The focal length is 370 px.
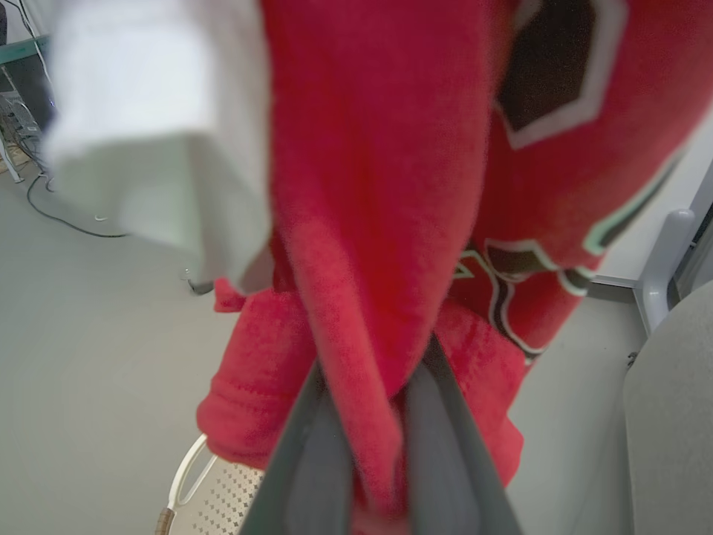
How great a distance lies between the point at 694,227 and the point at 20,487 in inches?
46.80

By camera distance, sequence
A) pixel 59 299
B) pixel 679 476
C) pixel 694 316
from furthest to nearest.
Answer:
pixel 59 299 > pixel 694 316 > pixel 679 476

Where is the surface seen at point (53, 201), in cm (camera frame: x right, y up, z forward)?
(-115.2, 25.0, 141.5)

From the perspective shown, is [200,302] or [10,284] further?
[10,284]

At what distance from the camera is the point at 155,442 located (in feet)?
2.038

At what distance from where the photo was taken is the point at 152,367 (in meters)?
0.745

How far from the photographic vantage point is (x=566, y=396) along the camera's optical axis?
574 mm

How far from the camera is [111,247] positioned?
3.653ft

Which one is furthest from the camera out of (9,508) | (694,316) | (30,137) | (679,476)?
(30,137)

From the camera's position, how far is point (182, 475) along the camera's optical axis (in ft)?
1.336

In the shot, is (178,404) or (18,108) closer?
(178,404)

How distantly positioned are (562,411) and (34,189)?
2006 mm

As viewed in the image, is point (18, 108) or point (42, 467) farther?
point (18, 108)

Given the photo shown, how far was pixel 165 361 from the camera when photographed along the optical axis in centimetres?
75.4

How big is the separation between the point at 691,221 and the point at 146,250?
4.144 feet

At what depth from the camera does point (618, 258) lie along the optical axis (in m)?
0.632

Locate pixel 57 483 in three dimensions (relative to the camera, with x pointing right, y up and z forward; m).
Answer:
(-0.483, -0.348, 0.590)

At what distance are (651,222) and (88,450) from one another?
1034mm

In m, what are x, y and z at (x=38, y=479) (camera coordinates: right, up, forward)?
(-0.522, -0.348, 0.600)

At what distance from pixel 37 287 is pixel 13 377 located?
1.089 feet

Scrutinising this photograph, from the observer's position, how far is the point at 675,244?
1.857 ft

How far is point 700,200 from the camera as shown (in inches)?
20.24

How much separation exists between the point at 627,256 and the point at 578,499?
0.419 m
